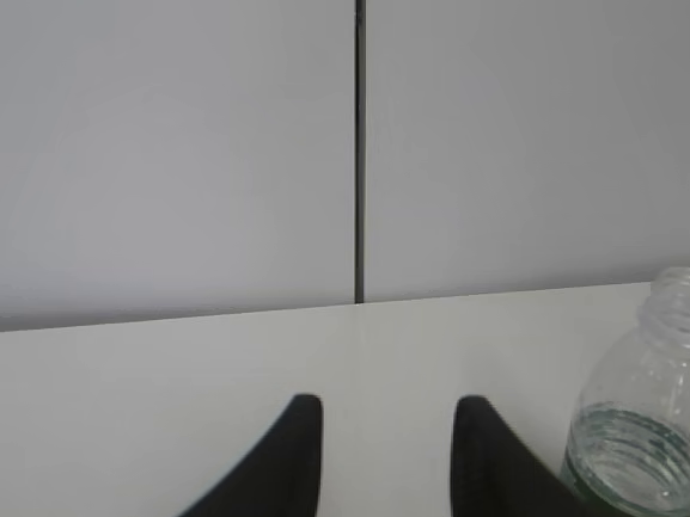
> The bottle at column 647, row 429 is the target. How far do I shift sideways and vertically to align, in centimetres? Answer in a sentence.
Shift it 10.4 centimeters right and 7.5 centimeters down.
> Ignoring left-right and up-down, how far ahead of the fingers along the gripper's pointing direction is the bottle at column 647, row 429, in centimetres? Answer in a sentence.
It's 10.0 centimeters.
